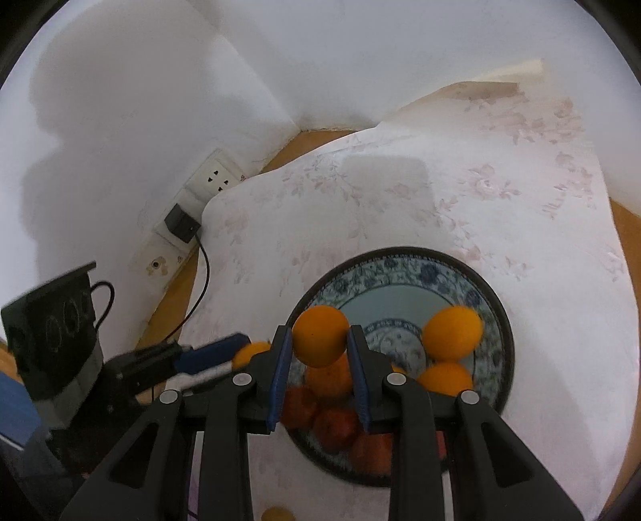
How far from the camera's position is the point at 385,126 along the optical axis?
0.958ft

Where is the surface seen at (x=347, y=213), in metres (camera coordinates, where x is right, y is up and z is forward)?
(0.029, 0.064, 0.260)

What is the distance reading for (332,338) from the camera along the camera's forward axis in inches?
4.61

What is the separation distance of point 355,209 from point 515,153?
0.194 metres

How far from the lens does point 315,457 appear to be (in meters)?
0.135

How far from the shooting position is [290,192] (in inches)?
11.98

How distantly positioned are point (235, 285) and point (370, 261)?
7.00 inches

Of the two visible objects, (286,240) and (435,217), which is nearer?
(435,217)

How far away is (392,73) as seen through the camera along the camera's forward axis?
0.209 metres

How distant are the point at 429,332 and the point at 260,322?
0.168 meters

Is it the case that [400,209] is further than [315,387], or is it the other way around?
[400,209]

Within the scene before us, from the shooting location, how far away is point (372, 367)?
8.0cm

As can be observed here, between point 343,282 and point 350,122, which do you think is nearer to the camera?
point 343,282

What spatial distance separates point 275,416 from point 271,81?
47.8 centimetres

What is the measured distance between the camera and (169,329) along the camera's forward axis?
0.341m

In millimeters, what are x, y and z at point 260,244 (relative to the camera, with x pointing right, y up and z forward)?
(-77, 36, 305)

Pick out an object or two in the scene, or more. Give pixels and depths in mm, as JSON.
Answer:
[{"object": "plate", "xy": [405, 263], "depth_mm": 186}]

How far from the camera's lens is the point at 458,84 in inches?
6.02
